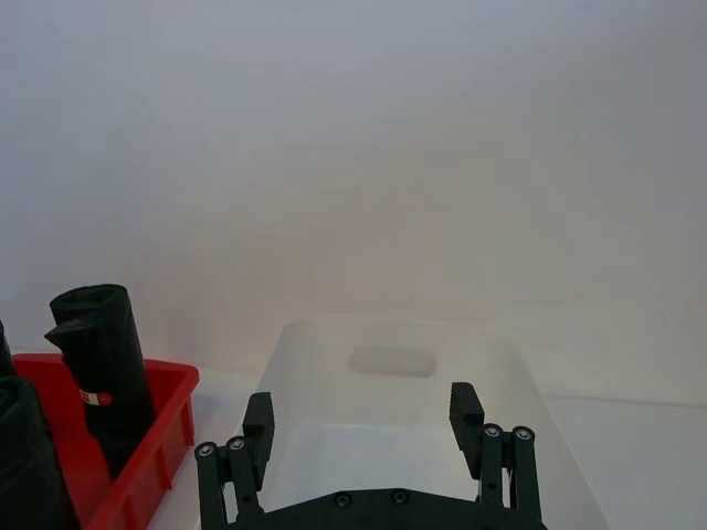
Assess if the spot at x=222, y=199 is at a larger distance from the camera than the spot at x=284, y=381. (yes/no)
Yes
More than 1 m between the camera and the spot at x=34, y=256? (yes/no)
No
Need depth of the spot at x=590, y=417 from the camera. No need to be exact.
0.45 m
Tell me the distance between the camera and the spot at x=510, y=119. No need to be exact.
0.37 m
